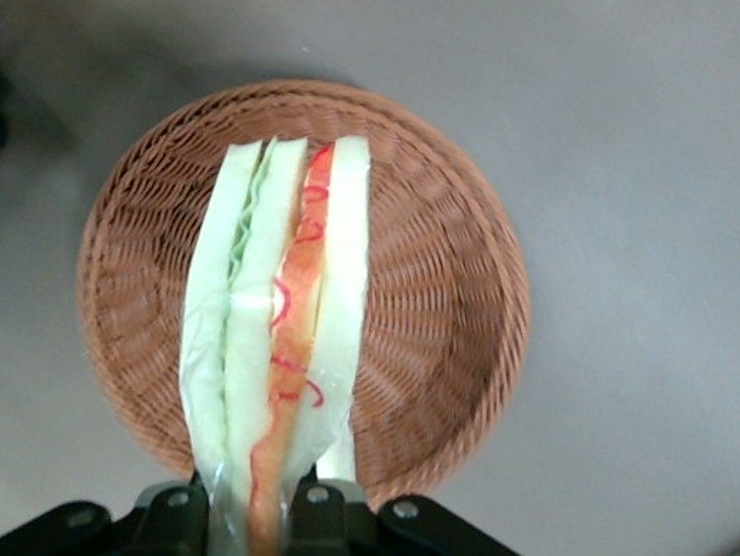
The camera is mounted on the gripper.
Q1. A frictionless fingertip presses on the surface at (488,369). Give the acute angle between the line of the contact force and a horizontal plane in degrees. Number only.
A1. 36

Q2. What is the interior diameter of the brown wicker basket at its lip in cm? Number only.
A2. 26.4

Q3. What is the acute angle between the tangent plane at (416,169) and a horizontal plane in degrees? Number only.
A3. 56

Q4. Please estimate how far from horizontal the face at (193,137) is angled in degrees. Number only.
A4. 59

